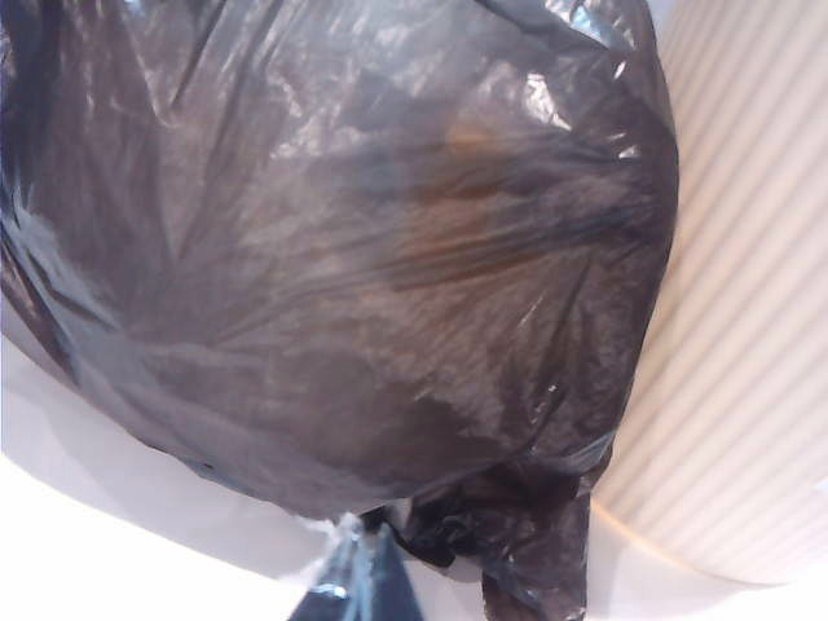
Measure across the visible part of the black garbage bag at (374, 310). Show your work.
True size ≈ 21.6 cm
Edge pixels: (17, 310), (650, 310)
Size in the image = 650 − 17 = 633 px
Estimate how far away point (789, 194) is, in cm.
17.8
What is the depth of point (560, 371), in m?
0.182
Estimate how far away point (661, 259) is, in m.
0.189
